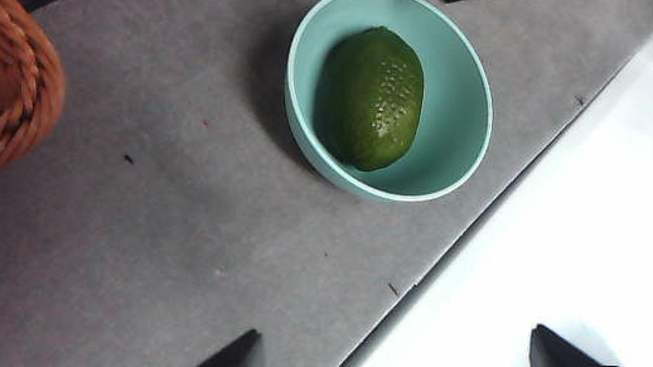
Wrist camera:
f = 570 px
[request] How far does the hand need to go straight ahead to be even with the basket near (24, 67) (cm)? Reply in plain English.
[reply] The approach-axis offset between the TCP and the basket near (24, 67) is 12.1 cm.
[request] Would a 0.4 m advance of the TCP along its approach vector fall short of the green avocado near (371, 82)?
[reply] no
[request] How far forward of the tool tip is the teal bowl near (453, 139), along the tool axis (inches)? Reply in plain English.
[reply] For the fingertips to be even with the teal bowl near (453, 139), the arm must advance 9.1 in.
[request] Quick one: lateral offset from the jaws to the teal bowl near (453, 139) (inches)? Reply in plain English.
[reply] The sideways correction needed to align the end effector with the teal bowl near (453, 139) is 1.2 in right.
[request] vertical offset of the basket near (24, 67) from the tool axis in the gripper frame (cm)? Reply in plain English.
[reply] The TCP, moving up or down in the gripper's frame to center on the basket near (24, 67), needs to go 4.4 cm up.
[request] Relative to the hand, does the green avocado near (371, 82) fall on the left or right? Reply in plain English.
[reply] To reach the green avocado near (371, 82), the hand has to go left.
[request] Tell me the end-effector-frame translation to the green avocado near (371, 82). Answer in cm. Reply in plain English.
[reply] In the end effector's own frame, reaching the green avocado near (371, 82) takes a move of 1.6 cm left, 2.6 cm up and 20.3 cm forward.
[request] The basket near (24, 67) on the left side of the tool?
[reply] yes
